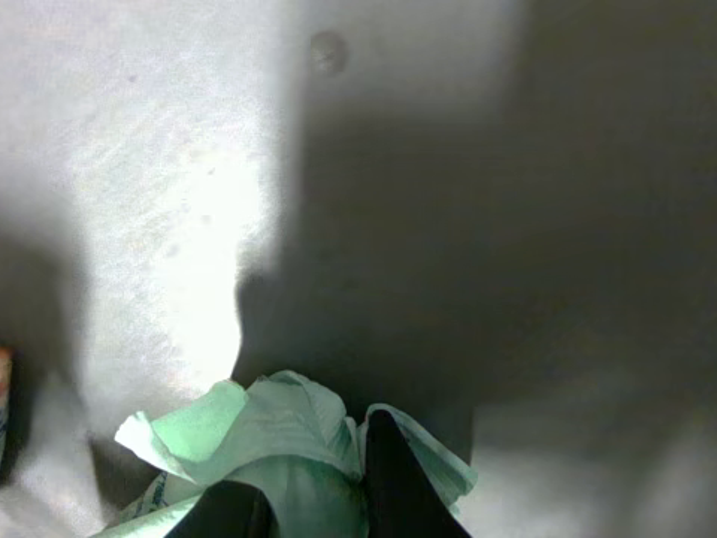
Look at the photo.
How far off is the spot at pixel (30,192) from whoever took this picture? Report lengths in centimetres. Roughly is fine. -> It's about 9 centimetres away.
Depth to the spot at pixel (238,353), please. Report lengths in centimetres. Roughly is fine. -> Maybe 10 centimetres.
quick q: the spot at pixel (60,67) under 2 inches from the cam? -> no
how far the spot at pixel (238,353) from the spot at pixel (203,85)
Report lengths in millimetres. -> roughly 52 millimetres
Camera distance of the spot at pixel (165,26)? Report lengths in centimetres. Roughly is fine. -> Maybe 8 centimetres.
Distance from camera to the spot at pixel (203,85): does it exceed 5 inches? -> no
